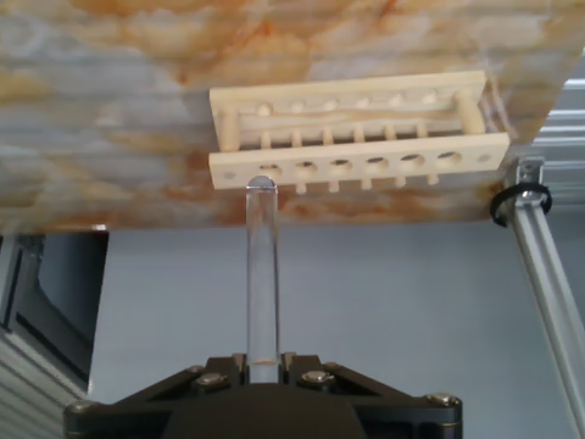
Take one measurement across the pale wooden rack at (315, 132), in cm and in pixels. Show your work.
Physical span ≈ 22.0 cm
Edges: (219, 144), (484, 126)
Apparent span = √((484 − 219)² + (144 − 126)²) = 266 px
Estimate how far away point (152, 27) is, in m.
0.420
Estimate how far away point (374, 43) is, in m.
0.444
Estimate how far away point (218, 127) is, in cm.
49.8
